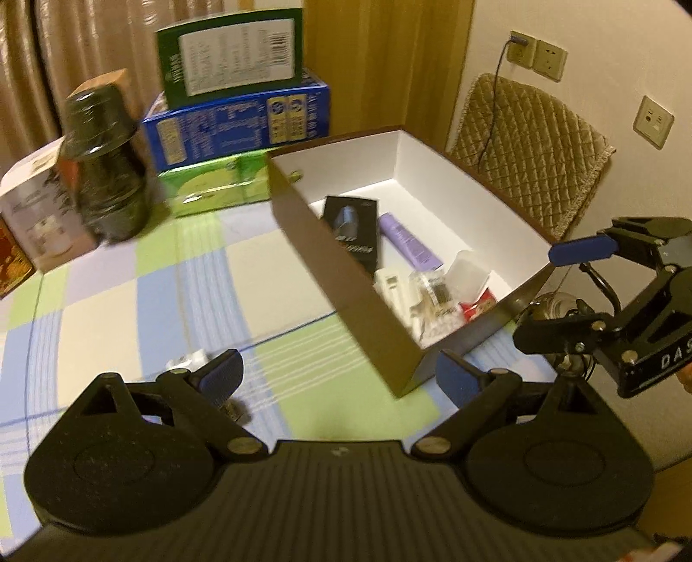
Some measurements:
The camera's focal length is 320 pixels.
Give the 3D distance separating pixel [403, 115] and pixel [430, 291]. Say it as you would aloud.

Sixty-three centimetres.

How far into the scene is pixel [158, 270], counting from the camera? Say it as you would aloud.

Forty-three centimetres.

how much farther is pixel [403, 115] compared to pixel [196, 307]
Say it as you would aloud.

Forty-one centimetres.

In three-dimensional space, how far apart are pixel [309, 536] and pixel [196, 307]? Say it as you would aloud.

Forty centimetres.

